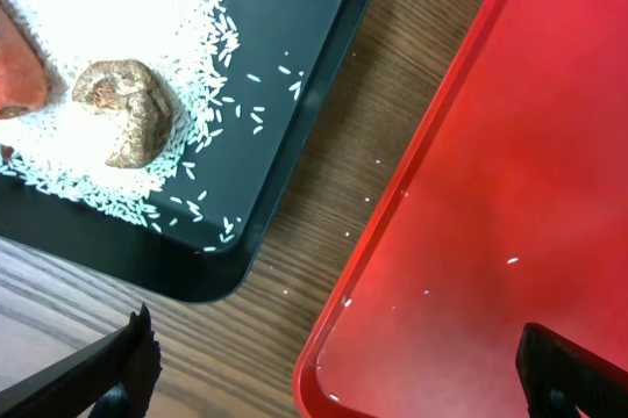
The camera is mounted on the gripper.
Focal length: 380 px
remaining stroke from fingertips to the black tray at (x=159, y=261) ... 8.8 cm
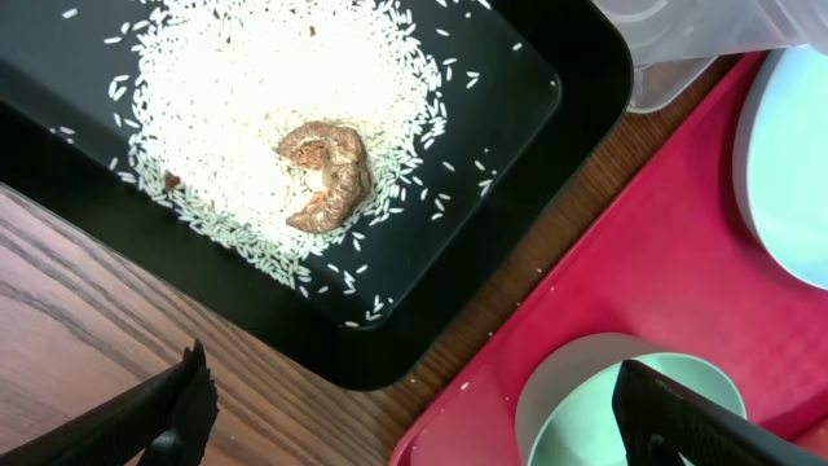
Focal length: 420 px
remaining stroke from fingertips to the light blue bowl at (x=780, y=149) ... 15.6 cm
